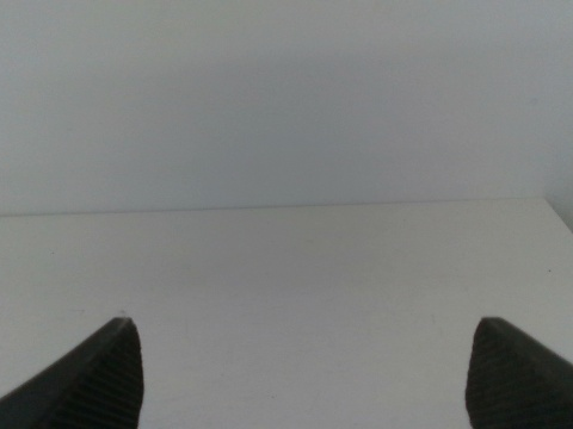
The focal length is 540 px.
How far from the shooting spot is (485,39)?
571 millimetres

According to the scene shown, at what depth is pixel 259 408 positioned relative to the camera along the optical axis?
0.364m

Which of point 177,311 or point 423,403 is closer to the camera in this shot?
point 423,403

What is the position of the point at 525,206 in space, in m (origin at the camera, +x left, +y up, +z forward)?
(-0.276, 0.009, 0.635)

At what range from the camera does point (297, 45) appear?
583mm

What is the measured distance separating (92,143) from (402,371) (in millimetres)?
455

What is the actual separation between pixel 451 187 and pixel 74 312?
1.432 ft

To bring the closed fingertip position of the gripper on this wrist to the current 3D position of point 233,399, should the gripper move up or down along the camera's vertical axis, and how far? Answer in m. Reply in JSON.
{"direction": "down", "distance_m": 0.096}

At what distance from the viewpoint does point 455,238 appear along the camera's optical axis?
573mm

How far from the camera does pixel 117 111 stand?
0.628 metres

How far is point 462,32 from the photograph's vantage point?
1.867 ft

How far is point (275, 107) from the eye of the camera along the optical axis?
24.23 inches

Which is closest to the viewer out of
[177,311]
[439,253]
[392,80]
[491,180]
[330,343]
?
[330,343]

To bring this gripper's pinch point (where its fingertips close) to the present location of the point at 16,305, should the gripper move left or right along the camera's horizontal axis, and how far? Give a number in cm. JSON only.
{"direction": "left", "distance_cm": 25.7}

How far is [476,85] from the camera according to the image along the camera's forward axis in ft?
1.943

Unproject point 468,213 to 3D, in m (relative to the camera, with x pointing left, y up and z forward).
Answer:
(-0.208, 0.001, 0.627)

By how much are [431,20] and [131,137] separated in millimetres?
360

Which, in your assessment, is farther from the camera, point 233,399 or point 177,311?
point 177,311

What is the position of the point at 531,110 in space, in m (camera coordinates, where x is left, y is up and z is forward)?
(-0.267, 0.114, 0.600)

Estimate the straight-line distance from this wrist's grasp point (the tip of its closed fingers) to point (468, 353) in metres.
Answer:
0.324

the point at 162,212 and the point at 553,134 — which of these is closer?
the point at 553,134

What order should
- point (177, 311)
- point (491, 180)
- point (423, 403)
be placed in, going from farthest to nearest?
point (491, 180), point (177, 311), point (423, 403)

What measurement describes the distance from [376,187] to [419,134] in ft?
0.262

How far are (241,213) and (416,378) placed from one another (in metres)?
0.336

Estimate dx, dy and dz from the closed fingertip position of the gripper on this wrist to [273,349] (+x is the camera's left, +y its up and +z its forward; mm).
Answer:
(13, -73, 302)

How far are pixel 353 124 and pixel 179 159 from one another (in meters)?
0.212

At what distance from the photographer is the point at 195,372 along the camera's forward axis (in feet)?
1.316
